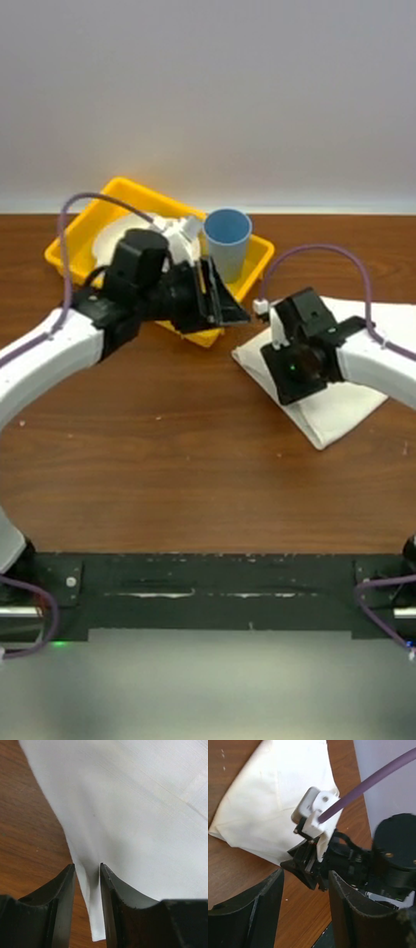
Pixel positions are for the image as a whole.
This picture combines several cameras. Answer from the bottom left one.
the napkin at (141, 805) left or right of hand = right
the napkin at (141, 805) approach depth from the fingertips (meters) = 0.038
